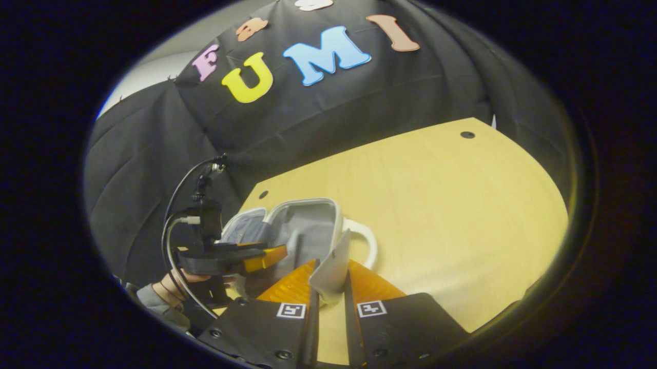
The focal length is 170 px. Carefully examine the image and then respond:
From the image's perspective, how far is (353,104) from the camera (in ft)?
2.109

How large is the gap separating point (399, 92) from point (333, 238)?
706mm

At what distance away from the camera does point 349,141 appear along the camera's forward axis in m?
0.770

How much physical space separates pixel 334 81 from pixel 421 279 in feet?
2.685

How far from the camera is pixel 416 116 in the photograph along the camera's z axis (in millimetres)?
609

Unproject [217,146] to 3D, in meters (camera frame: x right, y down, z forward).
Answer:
(-0.782, -0.334, 0.912)

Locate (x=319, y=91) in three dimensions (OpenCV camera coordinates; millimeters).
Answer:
(-51, -505, 630)

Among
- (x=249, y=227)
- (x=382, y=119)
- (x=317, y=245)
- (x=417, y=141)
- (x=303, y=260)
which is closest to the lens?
(x=303, y=260)

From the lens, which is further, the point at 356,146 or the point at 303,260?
the point at 356,146

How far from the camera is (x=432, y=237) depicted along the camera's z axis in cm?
25.6

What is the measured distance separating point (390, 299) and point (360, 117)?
0.762 meters

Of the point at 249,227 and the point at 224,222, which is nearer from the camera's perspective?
the point at 249,227

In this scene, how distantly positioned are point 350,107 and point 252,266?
29.27 inches

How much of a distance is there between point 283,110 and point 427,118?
706mm

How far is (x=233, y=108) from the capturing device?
0.730 metres

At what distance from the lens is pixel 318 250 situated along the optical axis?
32.9 cm

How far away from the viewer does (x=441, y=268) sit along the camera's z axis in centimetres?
20.0

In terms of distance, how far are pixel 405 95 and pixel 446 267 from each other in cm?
73.0

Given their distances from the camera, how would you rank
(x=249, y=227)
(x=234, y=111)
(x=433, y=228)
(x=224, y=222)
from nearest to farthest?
(x=433, y=228), (x=249, y=227), (x=234, y=111), (x=224, y=222)

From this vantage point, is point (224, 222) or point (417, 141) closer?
point (417, 141)

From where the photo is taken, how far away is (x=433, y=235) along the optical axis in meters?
0.257

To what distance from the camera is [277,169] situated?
95.9 cm

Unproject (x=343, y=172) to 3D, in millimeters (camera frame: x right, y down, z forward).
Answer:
(45, -62, 554)
